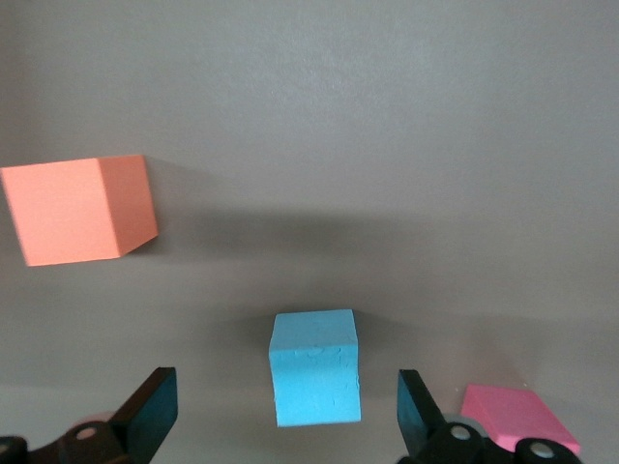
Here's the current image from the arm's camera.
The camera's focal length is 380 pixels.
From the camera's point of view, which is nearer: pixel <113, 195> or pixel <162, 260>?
pixel <113, 195>
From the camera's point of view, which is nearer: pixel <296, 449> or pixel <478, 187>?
pixel <478, 187>
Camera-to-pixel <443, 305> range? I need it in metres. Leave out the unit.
0.301
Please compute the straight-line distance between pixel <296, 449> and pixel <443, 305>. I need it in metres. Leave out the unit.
0.184
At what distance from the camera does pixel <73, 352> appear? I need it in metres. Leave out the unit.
0.315
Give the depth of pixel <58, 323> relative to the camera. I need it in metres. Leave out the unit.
0.308
